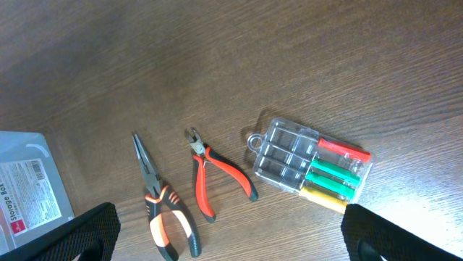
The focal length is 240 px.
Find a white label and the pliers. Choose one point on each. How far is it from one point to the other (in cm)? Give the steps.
White label: pixel (27, 199), depth ≈ 26.4 cm
Pliers: pixel (205, 154), depth ≈ 27.7 cm
Offset in the image plane ≈ 20.7 cm
Depth offset = 27.7 − 26.4 = 1.3 cm
Total distance = √(offset in the image plane² + depth offset²) = √(20.7² + 1.3²) = 20.7 cm
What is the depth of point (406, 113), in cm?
24.6
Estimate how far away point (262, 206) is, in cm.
27.6
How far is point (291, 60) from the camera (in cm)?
26.7
